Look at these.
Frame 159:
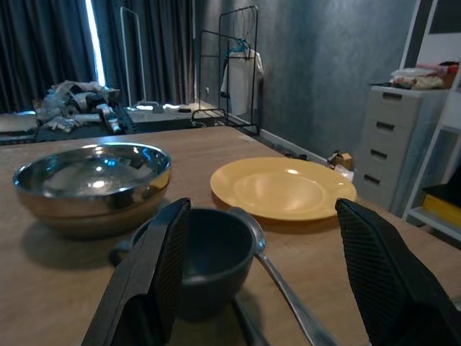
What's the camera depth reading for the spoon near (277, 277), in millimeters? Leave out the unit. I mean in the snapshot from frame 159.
287
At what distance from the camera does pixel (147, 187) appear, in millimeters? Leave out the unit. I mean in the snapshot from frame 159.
314
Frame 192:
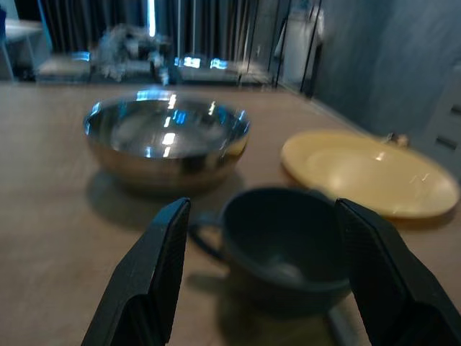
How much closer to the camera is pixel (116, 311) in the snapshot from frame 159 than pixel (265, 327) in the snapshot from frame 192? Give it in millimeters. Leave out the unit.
121
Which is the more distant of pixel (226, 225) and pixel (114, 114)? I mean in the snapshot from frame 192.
pixel (114, 114)
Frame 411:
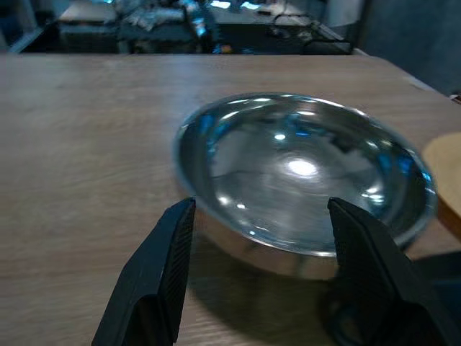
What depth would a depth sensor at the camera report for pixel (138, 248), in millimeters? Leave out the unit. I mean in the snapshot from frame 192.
75
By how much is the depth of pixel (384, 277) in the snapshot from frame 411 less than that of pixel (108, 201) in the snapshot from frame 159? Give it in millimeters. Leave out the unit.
228
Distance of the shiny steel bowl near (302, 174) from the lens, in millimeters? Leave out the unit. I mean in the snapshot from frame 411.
225
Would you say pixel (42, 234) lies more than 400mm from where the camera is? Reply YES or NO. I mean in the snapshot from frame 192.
NO.
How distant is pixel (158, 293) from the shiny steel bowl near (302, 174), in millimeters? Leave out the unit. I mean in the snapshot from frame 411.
179
